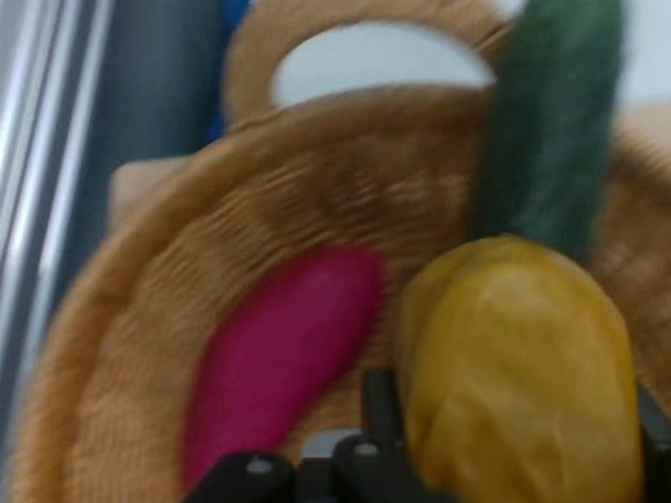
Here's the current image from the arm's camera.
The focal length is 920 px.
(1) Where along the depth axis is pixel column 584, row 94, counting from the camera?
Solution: 0.210 metres
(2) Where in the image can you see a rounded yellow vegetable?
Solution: column 521, row 396
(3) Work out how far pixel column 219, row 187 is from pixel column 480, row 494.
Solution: 0.182 metres
